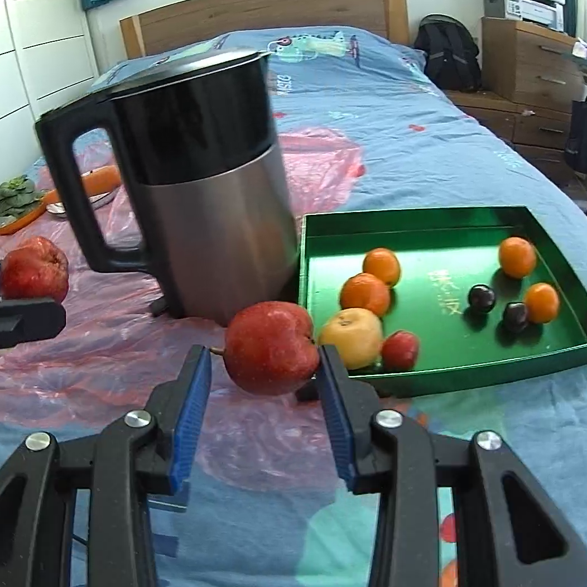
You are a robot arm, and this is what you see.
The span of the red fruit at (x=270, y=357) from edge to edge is 3.0cm.
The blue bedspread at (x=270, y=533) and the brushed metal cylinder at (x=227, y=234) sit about 22.1cm from each other.
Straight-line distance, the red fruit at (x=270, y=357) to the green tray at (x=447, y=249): 33.0cm.
